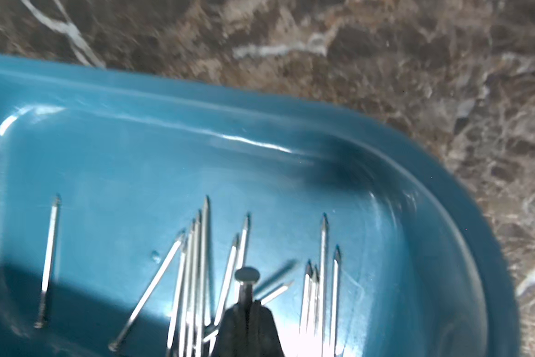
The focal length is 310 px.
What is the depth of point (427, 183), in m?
0.06
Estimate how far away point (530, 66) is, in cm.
11.3
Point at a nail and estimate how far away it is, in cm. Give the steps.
Location: (55, 206)
Opposite edges: (39, 328), (59, 196)
Apparent size = √((59 − 39)² + (328 − 196)²) = 134 px
Physical size ≈ 7.7 cm
Depth = focal length × physical size ÷ apparent size = 310 × 7.7 ÷ 134 = 17.8 cm
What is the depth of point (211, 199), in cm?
14.9
